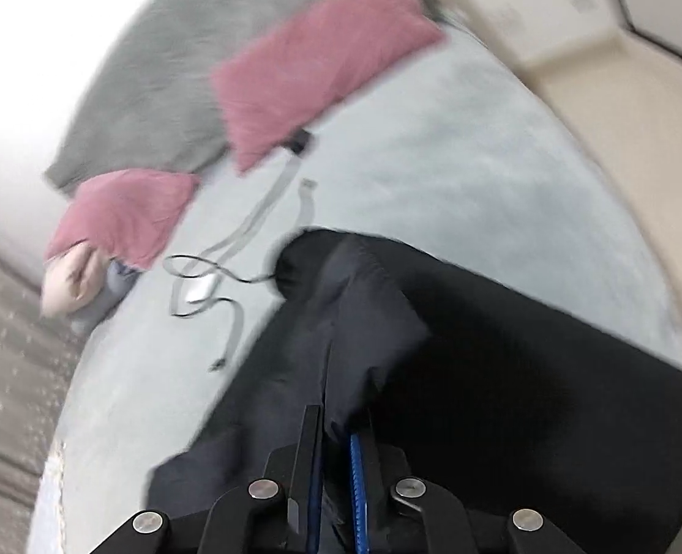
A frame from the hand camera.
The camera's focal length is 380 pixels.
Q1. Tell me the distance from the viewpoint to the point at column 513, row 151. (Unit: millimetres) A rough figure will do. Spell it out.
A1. three hundred ninety-one millimetres

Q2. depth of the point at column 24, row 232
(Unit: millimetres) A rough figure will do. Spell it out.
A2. one thousand seven hundred eighty-six millimetres

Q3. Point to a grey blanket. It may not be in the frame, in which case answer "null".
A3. column 190, row 61

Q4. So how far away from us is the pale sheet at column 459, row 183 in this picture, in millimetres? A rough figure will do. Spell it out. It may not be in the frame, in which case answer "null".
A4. four hundred sixteen millimetres

